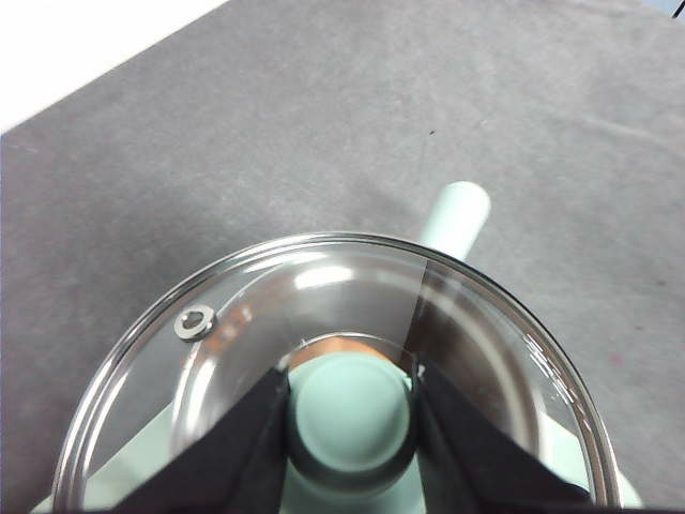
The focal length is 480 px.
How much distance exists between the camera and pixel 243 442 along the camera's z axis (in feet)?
0.27

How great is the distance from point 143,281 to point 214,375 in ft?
0.80

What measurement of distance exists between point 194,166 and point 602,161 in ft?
1.26

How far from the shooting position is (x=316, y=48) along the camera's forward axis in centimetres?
52.2

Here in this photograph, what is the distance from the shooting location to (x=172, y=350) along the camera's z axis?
0.16 m

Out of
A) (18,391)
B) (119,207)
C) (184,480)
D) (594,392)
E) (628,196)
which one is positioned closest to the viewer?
(184,480)

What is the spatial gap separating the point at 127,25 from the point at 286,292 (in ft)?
1.41

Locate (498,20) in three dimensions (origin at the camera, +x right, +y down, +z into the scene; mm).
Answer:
(171, -274, 566)

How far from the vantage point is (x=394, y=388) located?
105mm

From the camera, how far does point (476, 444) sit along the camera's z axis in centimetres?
8.1

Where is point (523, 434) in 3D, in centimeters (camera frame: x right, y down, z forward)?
(5.4, 5.5, 15.2)

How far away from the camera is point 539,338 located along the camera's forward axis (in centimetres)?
16.1

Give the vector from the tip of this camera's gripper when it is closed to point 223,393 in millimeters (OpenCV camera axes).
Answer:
(-44, 16, 40)

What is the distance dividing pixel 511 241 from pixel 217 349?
318mm

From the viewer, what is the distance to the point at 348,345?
0.412 ft

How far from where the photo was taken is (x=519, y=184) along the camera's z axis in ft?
1.49

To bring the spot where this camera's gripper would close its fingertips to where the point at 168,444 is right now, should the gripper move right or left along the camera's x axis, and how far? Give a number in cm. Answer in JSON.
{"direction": "left", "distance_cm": 5.8}

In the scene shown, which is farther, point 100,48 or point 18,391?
point 100,48

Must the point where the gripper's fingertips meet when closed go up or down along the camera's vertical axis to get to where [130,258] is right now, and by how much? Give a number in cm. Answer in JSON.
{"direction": "up", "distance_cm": 2.9}

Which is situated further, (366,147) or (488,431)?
(366,147)

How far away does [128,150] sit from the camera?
43.7cm

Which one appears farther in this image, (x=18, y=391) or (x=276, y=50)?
(x=276, y=50)

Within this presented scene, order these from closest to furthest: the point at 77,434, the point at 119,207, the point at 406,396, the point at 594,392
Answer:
1. the point at 406,396
2. the point at 77,434
3. the point at 594,392
4. the point at 119,207

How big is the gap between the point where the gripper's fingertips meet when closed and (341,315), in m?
0.06

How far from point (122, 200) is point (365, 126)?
0.23 m

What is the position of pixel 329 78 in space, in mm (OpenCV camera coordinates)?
(-22, -184, 501)

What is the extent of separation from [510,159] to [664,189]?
0.15 metres
